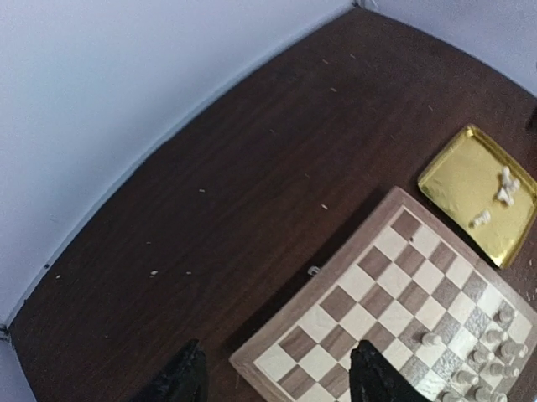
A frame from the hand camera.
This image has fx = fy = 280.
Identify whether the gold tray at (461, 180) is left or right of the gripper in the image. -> right
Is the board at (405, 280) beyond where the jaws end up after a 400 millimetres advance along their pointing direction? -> no
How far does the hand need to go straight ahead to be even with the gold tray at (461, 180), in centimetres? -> approx. 27.6 centimetres
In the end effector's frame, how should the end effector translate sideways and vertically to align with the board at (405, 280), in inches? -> right 5.6 inches; down 4.1 inches
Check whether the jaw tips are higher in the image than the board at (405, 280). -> no
